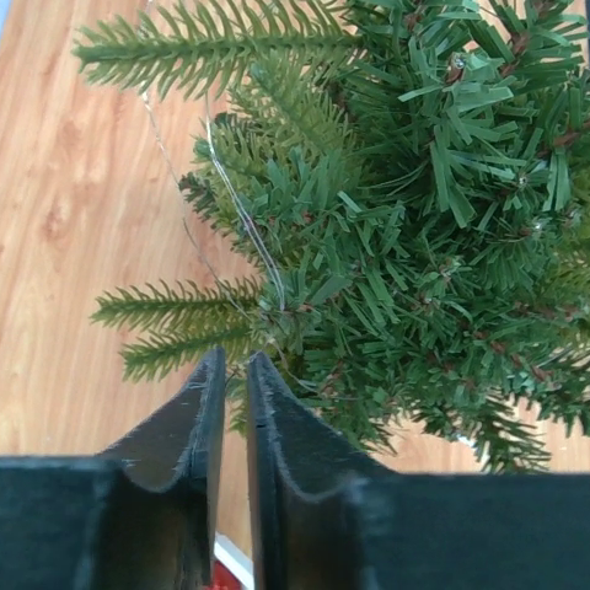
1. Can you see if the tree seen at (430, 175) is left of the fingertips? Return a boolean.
False
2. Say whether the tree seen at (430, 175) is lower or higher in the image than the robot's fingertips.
Higher.
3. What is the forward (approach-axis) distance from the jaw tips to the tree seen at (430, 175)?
~0.036 m.
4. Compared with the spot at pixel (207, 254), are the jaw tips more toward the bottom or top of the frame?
Bottom.
